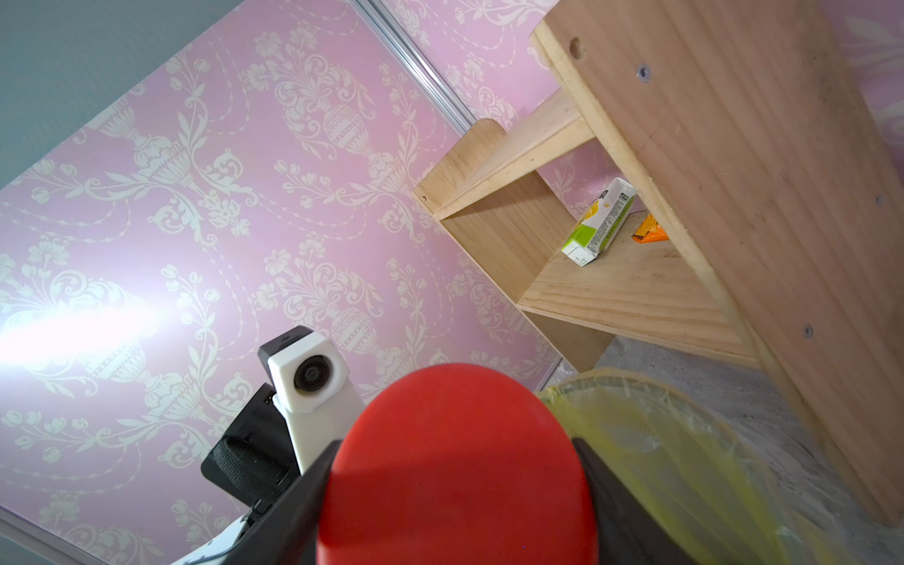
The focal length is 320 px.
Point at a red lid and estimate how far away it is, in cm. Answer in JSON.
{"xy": [456, 483], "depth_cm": 7.6}
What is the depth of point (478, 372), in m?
0.089
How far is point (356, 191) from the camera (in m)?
0.672
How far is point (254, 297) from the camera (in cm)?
61.2
